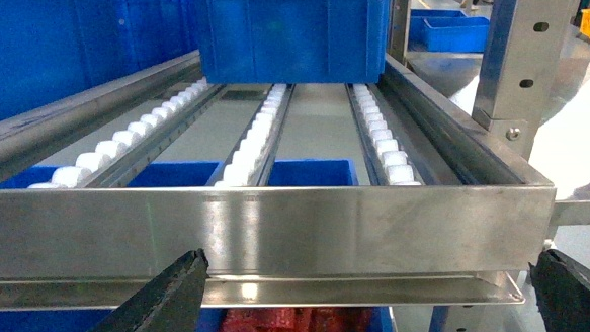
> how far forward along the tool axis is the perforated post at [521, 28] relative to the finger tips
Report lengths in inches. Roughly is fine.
Roughly 11in.
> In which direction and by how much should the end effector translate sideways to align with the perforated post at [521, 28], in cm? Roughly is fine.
Right 14cm.
